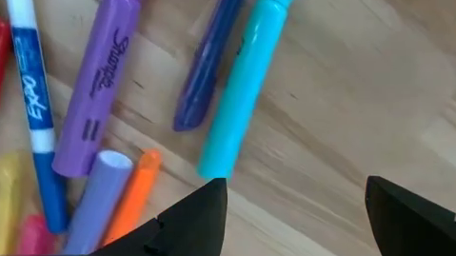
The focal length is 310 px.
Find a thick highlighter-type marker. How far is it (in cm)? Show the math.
Location: (139, 187)
Edge pixels: (123, 194), (144, 203)
Span in pixels = sqrt((144 - 123)**2 + (203 - 194)**2) = 23 px
Real span ~ 1.2 cm
Depth = focal length * real span / span in pixels = 310 * 1.2 / 23 = 16.2 cm
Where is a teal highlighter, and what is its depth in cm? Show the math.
Location: (211, 163)
Edge pixels: (233, 63), (266, 75)
Span in pixels = sqrt((266 - 233)**2 + (75 - 63)**2) = 35 px
Real span ~ 1.7 cm
Depth = focal length * real span / span in pixels = 310 * 1.7 / 35 = 15.1 cm
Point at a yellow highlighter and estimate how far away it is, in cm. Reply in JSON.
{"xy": [9, 179], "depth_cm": 16.2}
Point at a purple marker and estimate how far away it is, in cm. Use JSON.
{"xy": [97, 84], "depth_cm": 14.5}
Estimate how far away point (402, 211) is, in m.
0.081
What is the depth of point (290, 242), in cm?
19.0
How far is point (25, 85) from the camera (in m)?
0.147
